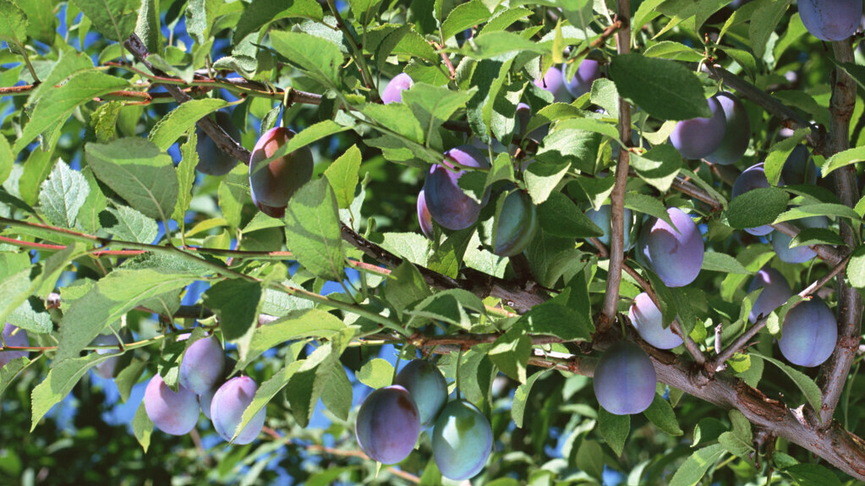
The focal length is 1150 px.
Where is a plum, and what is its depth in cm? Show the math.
Location: (277, 172)
Edge pixels: (270, 215), (285, 128)
Span in pixels = √((285 - 270)² + (215 - 128)²) = 88 px
Real span ≈ 4.4 cm
Depth = focal length · real span / span in pixels = 1150 · 4.4 / 88 = 57.5 cm
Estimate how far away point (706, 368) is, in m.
0.657
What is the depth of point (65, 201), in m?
0.594
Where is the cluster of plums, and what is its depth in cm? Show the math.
Location: (421, 412)
Edge pixels: (364, 401), (492, 448)
Span in pixels = √((492 - 364)² + (448 - 401)²) = 136 px
Real span ≈ 7.0 cm
Depth = focal length · real span / span in pixels = 1150 · 7.0 / 136 = 59.2 cm
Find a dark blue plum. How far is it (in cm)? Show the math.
Location: (462, 440)
Edge pixels: (460, 479), (462, 400)
Span in pixels = √((462 - 460)² + (479 - 400)²) = 79 px
Real span ≈ 4.1 cm
Depth = focal length · real span / span in pixels = 1150 · 4.1 / 79 = 59.7 cm
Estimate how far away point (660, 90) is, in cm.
47.8
